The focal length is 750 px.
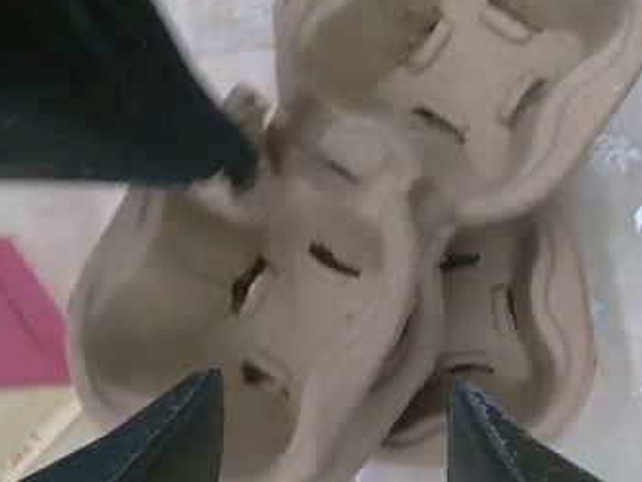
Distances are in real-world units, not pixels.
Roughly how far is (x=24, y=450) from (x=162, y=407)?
312 mm

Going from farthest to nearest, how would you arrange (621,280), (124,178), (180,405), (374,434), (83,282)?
(621,280), (83,282), (374,434), (124,178), (180,405)

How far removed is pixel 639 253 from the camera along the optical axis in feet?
0.973

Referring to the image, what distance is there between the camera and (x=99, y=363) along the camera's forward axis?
0.762 ft

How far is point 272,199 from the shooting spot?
23.7 cm

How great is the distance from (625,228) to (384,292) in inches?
6.32

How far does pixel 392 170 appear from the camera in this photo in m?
0.208

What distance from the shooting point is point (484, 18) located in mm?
262

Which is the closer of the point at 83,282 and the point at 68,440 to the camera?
the point at 83,282

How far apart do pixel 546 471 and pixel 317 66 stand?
18.3 centimetres

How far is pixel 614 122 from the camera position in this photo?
1.007 ft

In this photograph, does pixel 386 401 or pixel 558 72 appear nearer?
pixel 386 401

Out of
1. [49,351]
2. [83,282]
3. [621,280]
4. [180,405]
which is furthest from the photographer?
[49,351]

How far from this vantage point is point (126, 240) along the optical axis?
235 millimetres

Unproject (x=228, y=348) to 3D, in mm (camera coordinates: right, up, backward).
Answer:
(-30, -35, -246)

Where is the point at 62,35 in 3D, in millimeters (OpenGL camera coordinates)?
(-55, 43, -165)

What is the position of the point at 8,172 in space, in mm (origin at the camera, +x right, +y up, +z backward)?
(-67, 15, -168)

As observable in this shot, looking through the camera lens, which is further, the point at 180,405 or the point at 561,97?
the point at 561,97

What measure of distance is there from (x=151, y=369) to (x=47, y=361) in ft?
0.491

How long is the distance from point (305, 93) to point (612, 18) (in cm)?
9.7

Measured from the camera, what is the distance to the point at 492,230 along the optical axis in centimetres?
29.0

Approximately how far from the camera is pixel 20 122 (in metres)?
0.148
